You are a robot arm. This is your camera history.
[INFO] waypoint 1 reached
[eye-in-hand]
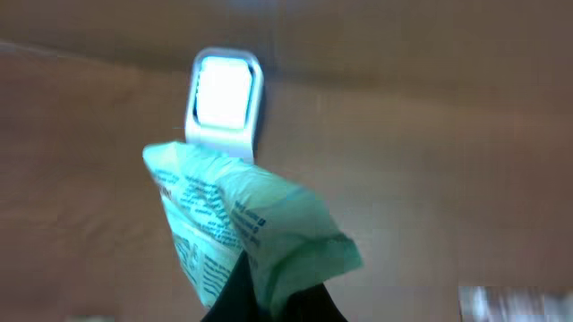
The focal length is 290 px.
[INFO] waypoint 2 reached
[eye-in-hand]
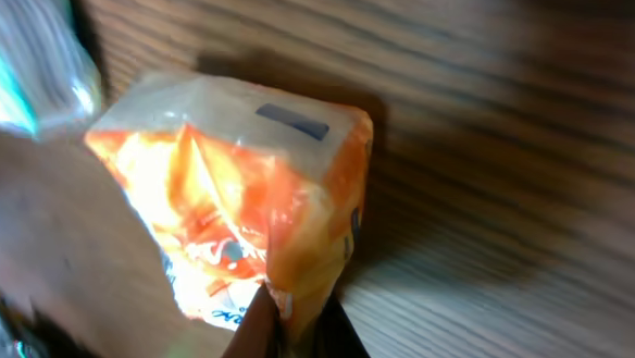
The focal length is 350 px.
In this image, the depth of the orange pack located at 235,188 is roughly 6.2 cm.
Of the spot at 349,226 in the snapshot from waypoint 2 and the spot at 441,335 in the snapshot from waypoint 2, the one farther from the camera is the spot at 441,335 in the snapshot from waypoint 2.
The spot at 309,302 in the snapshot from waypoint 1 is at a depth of 6.3 cm.
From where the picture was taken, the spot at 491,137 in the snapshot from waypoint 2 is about 6.4 cm away.
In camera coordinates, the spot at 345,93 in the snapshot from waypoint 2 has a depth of 7.3 cm.
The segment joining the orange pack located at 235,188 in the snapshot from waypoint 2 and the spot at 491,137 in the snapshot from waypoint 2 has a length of 4.7 cm.
